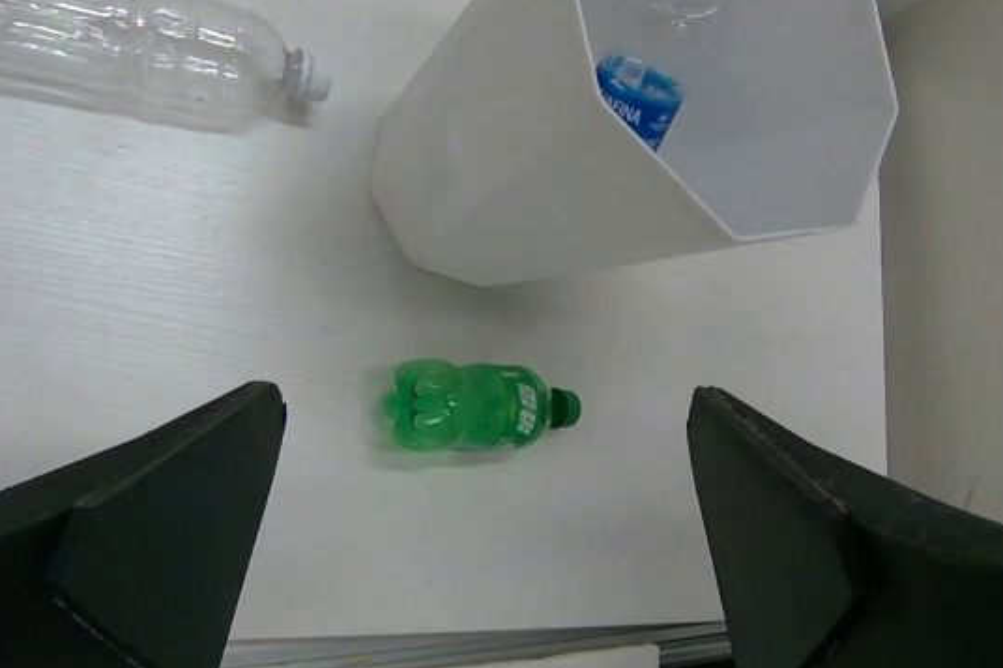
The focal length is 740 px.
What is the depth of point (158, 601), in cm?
10.0
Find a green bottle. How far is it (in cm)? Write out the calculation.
Location: (476, 406)
Edges: (481, 363), (481, 450)
Size in pixels = 450 - 363 = 87 px
Real size ≈ 5.9 cm
Distance from the camera = focal length × real size / size in pixels = 740 × 5.9 / 87 = 50.2 cm
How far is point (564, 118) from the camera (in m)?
0.307
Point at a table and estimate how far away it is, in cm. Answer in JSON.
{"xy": [485, 592], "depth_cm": 54.6}
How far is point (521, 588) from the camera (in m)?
0.562
